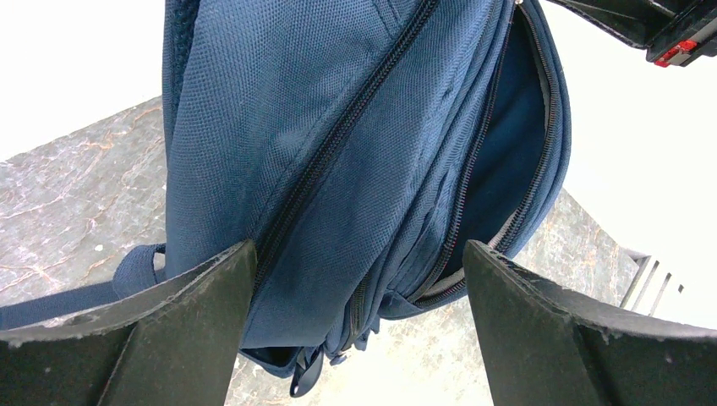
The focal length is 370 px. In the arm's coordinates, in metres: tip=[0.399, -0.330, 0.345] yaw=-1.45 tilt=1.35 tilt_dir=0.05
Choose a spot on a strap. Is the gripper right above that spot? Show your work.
Strap: pixel (61, 306)
Spot straight below the gripper: (359, 249)
Gap right in the picture: about -0.232 m
Gap up in the picture: about 0.023 m (measured parallel to the ground, though from here the point appears below the landing spot)
Picture right, in the arm's axes = (cos(yaw), sin(yaw)) = (cos(-1.45), sin(-1.45)) = (0.121, -0.993)
Picture up, in the arm's axes = (-sin(yaw), cos(yaw)) = (0.993, 0.121)
Move = gap right * picture right + gap up * picture up = -0.232 * (0.121, -0.993) + 0.023 * (0.993, 0.121) = (-0.005, 0.233) m
New position = tip + move = (0.399, -0.330) + (-0.005, 0.233) = (0.394, -0.097) m
Distance to move = sqrt((-0.005)^2 + 0.233^2) = 0.233 m
Lined up (within 0.02 m)? 0.233 >= 0.02, so no
